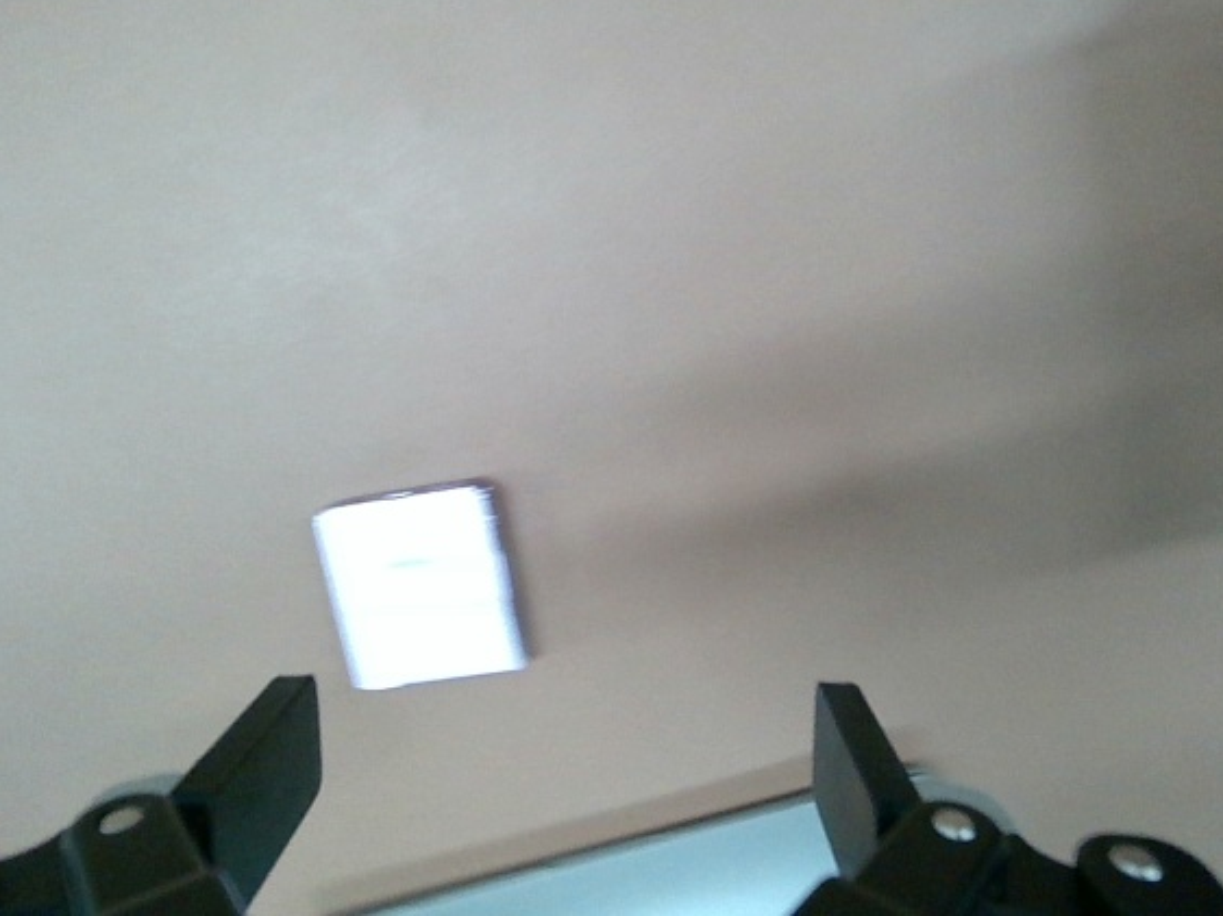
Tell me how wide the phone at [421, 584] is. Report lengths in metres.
0.08 metres.
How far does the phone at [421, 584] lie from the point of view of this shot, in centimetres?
37 centimetres.
